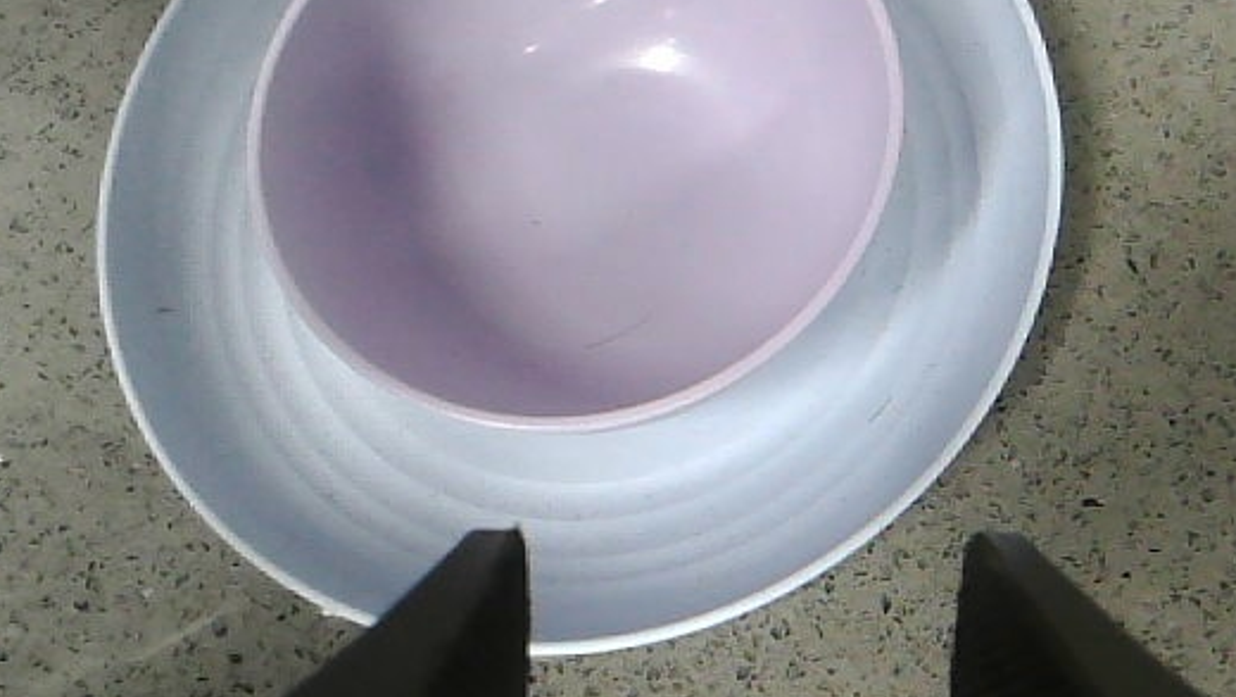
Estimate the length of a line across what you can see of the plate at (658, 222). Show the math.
Real size ≈ 21.3 cm
Opposite edges: (101, 222), (1056, 222)
Size in the image = 1056 − 101 = 955 px
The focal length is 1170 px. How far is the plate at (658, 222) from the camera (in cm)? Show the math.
Depth = focal length × real size ÷ size in the image = 1170 × 21.3 ÷ 955 = 26.1 cm
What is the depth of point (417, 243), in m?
0.27
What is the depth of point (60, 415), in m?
0.28
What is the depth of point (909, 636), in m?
0.24
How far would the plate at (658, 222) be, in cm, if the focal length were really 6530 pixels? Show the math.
Depth = focal length × real size ÷ size in the image = 6530 × 21.3 ÷ 955 = 145.6 cm
